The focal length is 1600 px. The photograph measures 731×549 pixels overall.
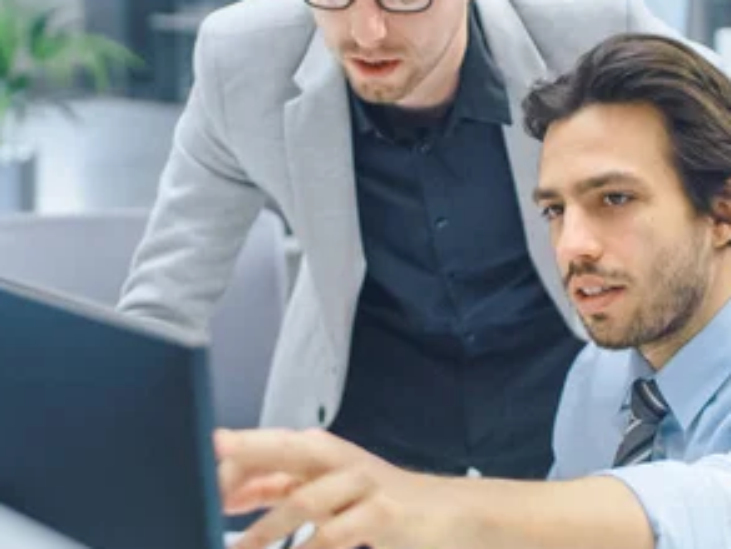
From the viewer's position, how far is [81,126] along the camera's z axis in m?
9.78

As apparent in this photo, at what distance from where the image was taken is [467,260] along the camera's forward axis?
1.73 m

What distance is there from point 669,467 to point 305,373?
2.94ft

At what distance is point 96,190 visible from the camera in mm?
7670

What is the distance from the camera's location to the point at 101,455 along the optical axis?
0.78 meters

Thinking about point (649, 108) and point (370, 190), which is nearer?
point (649, 108)

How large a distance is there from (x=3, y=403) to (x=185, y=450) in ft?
0.58

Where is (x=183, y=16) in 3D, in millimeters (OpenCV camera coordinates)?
(-1156, -1643, 10257)

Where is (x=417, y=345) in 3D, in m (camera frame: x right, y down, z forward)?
(0.06, 0.08, 1.80)

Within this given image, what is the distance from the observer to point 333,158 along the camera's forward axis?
1.72m

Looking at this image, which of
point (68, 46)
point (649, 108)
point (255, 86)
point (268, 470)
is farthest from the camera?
point (68, 46)

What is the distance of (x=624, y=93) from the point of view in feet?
4.22

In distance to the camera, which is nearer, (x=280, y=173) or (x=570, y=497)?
(x=570, y=497)

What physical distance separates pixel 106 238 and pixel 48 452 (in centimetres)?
153

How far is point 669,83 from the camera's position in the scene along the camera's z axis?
4.16ft

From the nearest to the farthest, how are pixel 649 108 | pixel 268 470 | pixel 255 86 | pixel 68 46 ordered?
1. pixel 268 470
2. pixel 649 108
3. pixel 255 86
4. pixel 68 46

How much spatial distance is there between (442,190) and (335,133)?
0.13m

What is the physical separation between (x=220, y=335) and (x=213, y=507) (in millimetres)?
1585

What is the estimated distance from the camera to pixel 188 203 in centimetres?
175

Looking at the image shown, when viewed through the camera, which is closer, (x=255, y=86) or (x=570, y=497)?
(x=570, y=497)

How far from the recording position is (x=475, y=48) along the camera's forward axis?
1.69 metres

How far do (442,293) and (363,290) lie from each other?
0.35 feet

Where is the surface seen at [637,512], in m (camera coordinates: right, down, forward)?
(0.16, 0.14, 0.92)
